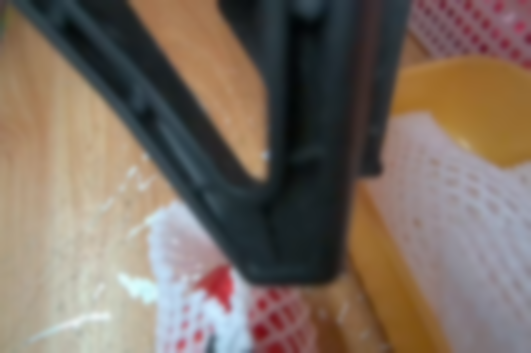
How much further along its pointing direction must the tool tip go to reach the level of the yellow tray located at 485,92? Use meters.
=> That'd be 0.147 m.
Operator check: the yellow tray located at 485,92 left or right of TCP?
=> Right, judging by the image.
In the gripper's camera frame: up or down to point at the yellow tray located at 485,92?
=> Direction: up.
